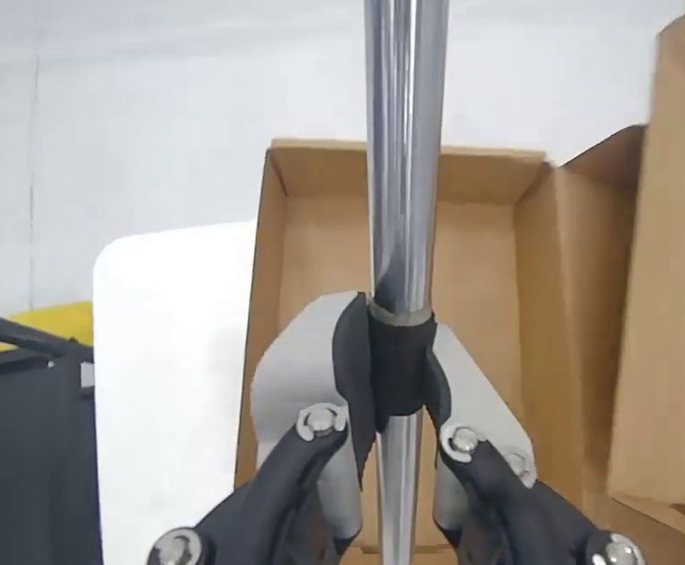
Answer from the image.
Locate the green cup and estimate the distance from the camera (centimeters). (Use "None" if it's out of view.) None
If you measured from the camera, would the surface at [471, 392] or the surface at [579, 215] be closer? the surface at [471, 392]
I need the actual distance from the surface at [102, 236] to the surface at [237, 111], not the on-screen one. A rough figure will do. 44 centimetres
